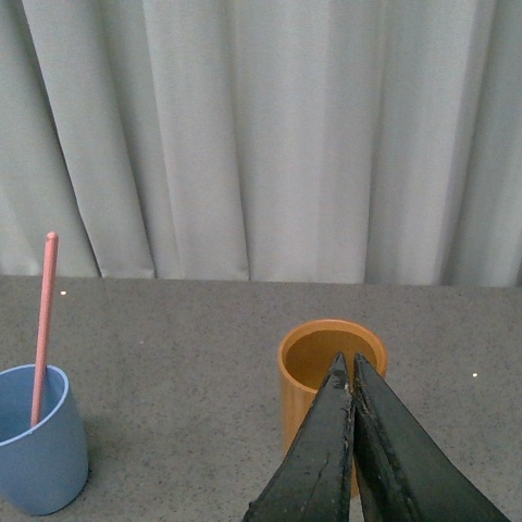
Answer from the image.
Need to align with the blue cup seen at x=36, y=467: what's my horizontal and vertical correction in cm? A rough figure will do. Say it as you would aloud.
Twenty centimetres left / twenty-one centimetres down.
